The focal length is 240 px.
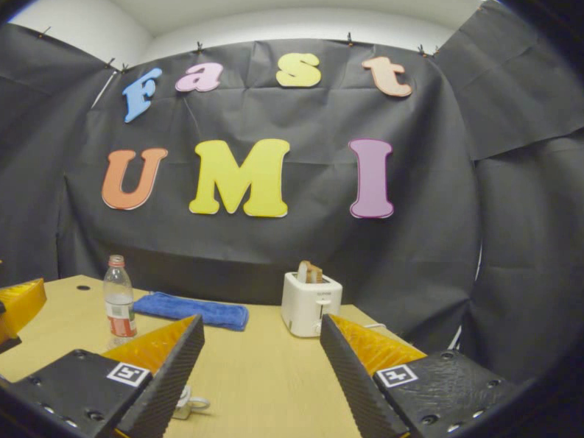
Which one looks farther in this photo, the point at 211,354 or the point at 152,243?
the point at 152,243

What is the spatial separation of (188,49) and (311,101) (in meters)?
0.904

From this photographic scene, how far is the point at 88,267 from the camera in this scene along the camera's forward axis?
746 mm

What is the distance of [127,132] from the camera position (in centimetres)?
84.5

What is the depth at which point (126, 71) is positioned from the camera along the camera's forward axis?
3.013ft

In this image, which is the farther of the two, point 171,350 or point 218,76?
point 218,76

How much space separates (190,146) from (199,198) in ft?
0.827

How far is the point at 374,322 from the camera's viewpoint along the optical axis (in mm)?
639

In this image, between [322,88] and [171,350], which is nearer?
[171,350]

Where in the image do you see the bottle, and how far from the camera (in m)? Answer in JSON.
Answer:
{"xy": [119, 302], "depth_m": 0.323}

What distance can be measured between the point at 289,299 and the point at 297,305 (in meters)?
0.080

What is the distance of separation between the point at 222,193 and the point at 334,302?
0.561 m

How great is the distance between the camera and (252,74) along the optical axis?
886mm

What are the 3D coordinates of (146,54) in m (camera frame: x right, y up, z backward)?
(-0.941, 1.281, -0.965)

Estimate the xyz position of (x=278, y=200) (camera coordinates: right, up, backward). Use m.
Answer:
(-0.045, 0.071, -0.797)

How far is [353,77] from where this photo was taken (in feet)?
2.780

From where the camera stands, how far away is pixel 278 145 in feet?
2.696

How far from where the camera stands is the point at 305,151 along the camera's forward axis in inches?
31.89
